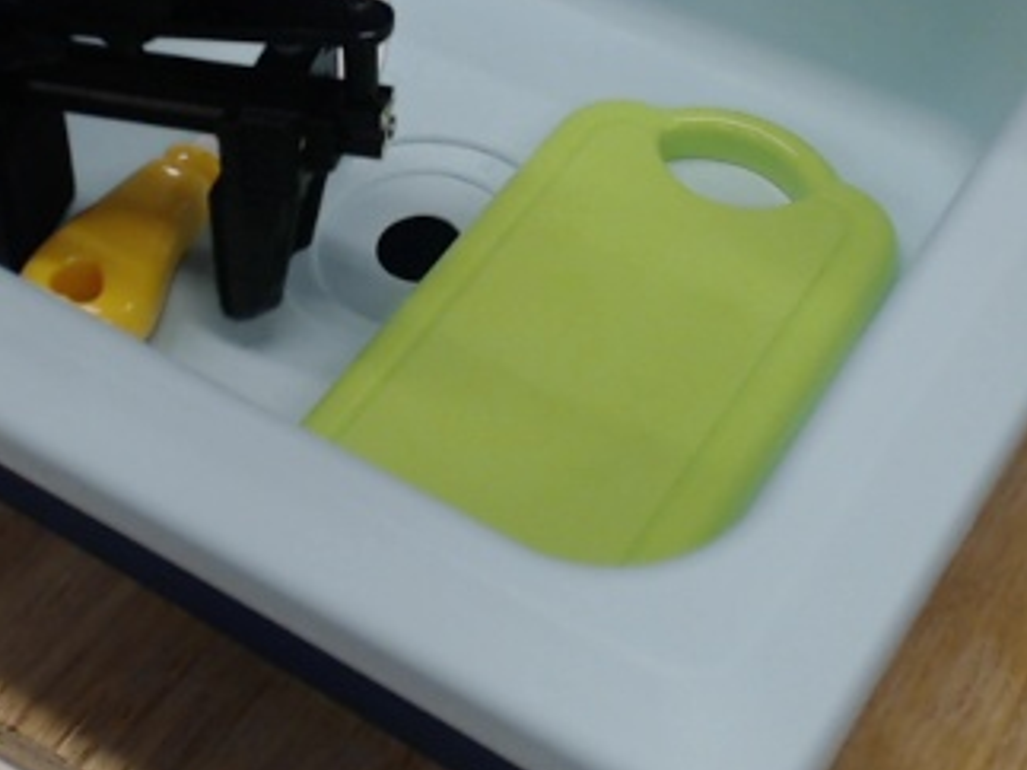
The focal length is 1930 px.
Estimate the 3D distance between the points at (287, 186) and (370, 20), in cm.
3.4
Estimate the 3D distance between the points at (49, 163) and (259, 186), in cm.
6.3
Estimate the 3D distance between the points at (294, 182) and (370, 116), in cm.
1.8
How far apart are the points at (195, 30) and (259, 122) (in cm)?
2.0
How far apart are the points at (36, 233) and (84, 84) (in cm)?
4.7
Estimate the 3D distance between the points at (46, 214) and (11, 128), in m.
0.024
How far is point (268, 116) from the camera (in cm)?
33.8
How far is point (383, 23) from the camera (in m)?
0.334
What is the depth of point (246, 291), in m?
0.366
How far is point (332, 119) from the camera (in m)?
0.345
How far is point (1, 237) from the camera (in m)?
0.375
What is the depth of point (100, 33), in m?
0.336
